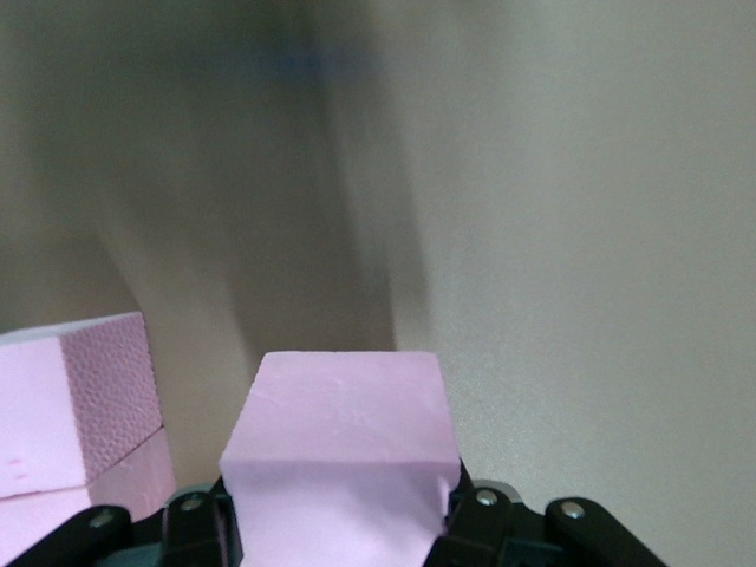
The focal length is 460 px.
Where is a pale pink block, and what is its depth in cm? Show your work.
Pixel: (339, 461)
Edges: (221, 459), (458, 459)
Size in pixels = 458 - 221 = 237 px
Physical size ≈ 6.1 cm
Distance from the camera = focal length × physical size / size in pixels = 460 × 6.1 / 237 = 11.8 cm
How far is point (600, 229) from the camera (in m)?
0.229
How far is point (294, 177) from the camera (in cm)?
22.7
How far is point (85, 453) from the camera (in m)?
0.175
